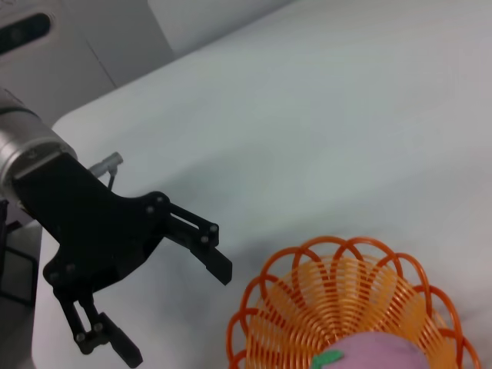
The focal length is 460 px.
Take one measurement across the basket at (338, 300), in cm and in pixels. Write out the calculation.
Physical size ≈ 12.1 cm
Edges: (241, 302), (452, 302)
Size in pixels = 452 - 241 = 211 px
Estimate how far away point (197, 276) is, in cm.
38.0
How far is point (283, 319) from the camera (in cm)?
29.8
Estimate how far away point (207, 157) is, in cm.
49.6
